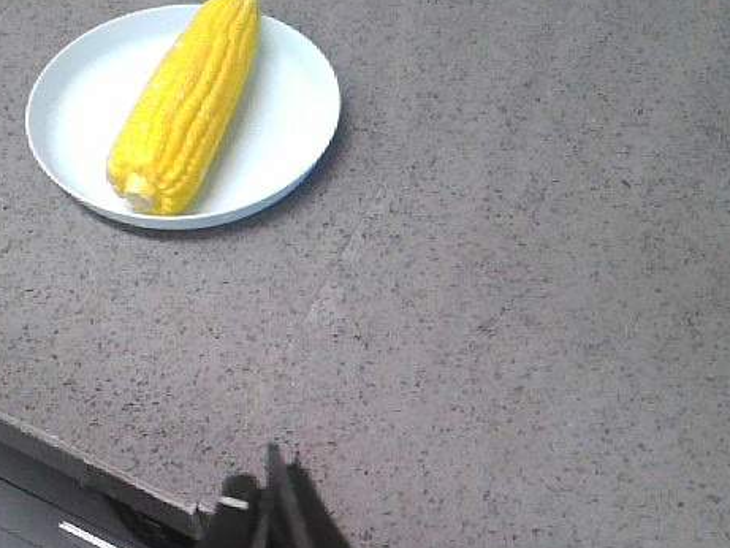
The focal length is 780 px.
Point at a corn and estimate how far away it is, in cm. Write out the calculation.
Location: (163, 151)
Edge pixels: (153, 76), (229, 114)
Span in pixels = sqrt((229 - 153)^2 + (114 - 76)^2) = 85 px
Actual span: about 4.6 cm
Distance = focal length * actual span / span in pixels = 780 * 4.6 / 85 = 42.2 cm
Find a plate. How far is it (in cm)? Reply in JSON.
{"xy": [83, 95], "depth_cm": 48.3}
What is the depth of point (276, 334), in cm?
39.0
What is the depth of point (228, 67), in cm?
44.1
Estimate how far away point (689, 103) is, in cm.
47.4
